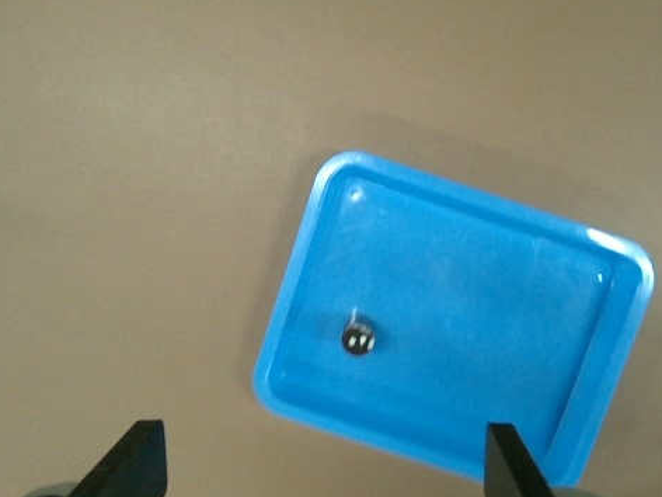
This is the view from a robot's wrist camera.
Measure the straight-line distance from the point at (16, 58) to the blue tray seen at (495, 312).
about 20.8 in
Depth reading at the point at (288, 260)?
about 21.3 in
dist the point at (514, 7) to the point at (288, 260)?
about 12.8 in
